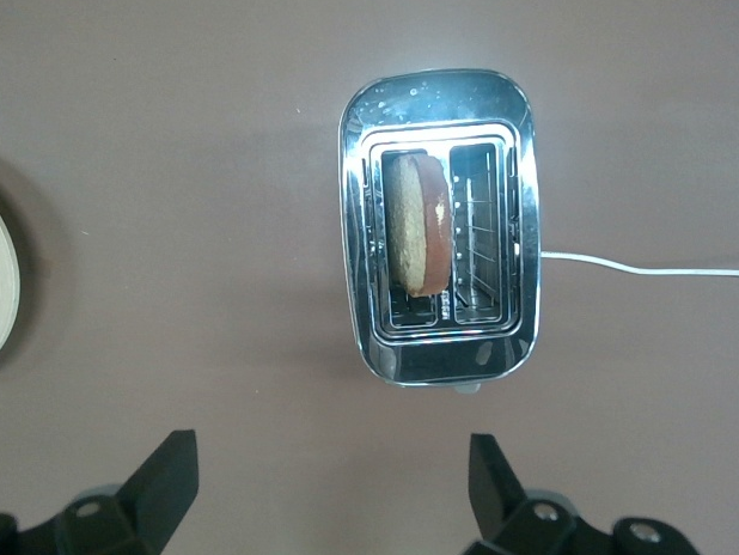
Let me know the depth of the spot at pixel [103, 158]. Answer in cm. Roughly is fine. 53cm
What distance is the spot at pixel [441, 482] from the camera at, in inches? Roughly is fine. 23in
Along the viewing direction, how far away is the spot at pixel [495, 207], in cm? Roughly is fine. 37cm
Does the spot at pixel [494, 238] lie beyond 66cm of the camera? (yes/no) no
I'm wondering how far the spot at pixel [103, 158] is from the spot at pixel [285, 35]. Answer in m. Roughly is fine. 0.25m
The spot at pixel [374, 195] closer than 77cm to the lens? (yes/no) yes
